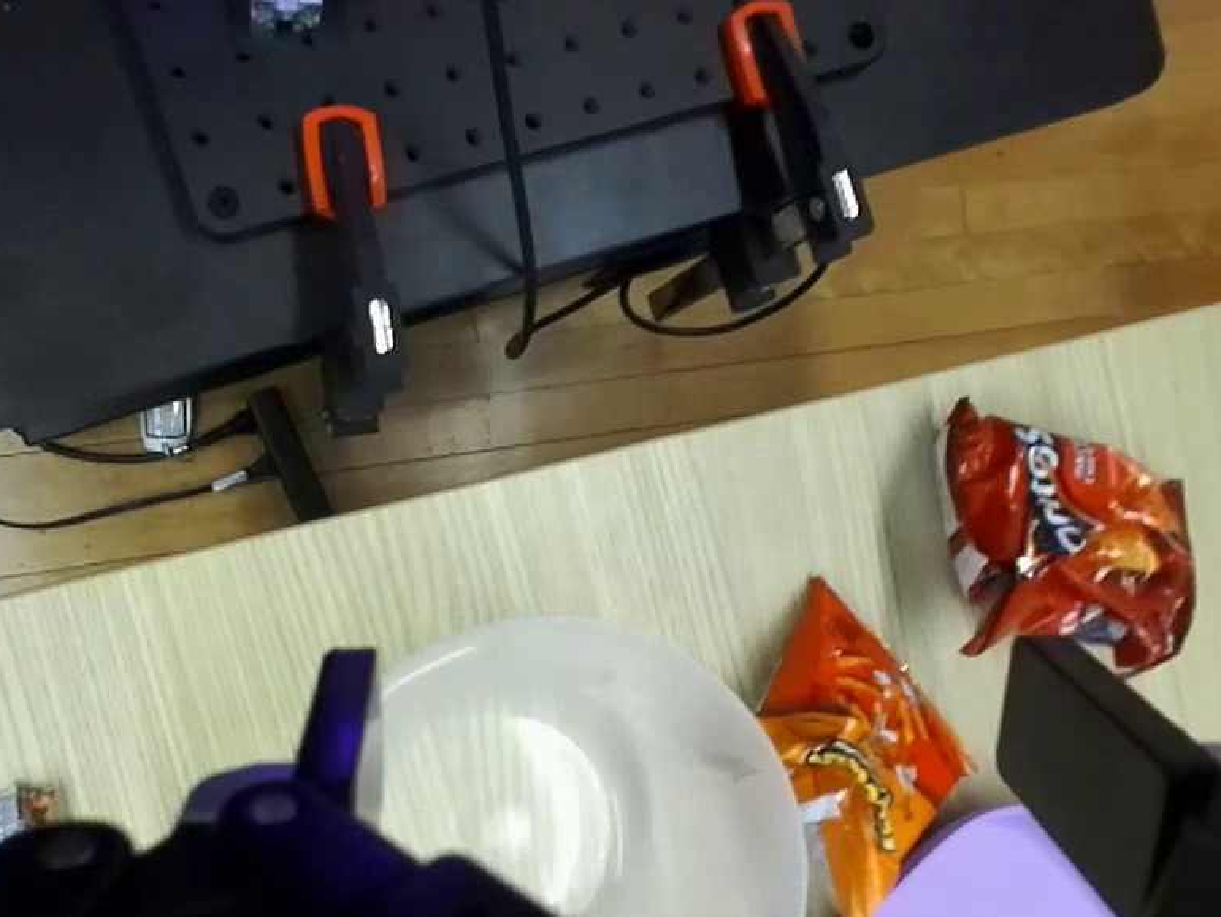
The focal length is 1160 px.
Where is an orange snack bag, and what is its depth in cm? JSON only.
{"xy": [869, 744], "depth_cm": 47.5}
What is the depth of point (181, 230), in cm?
44.2
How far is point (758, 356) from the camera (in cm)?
130.0
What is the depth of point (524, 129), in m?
0.462
